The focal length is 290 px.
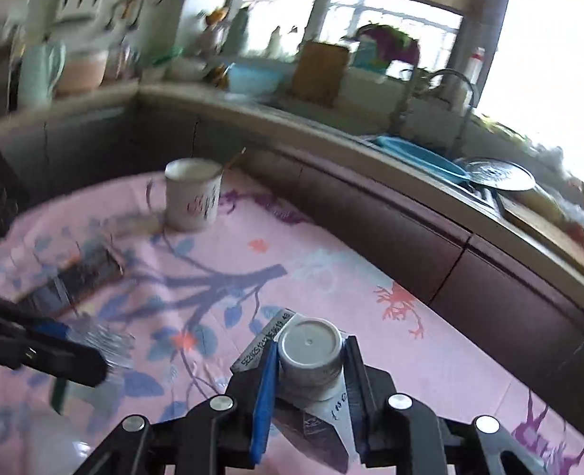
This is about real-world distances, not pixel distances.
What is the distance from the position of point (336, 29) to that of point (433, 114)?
59.1 cm

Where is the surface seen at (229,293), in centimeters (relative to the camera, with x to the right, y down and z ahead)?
(-7.7, 6.6, 34.6)

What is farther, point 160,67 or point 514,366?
point 160,67

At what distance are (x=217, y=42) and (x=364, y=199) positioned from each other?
4.172ft

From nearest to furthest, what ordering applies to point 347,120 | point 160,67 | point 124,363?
point 124,363, point 347,120, point 160,67

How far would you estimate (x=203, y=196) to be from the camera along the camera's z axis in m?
0.41

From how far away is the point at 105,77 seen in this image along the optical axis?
930mm

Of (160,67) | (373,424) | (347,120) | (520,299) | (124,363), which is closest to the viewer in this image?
(373,424)

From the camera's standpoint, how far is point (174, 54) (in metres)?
1.13

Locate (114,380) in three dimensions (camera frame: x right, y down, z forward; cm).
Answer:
(-17.4, 12.9, 21.7)

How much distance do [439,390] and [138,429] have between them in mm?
325

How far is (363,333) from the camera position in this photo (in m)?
0.33

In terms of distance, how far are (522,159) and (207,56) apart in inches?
57.24

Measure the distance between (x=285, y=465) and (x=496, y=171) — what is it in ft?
2.87

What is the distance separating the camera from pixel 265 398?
81mm

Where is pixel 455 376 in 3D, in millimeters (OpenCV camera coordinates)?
(204, 168, 290)

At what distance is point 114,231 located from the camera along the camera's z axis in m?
0.40

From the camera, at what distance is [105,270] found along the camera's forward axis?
1.084ft

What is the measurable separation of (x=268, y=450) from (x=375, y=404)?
0.593 feet

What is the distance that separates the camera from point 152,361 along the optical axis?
24.5cm

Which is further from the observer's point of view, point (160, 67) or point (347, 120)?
point (160, 67)

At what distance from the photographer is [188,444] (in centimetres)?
5.7

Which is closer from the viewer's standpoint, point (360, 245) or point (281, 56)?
point (360, 245)
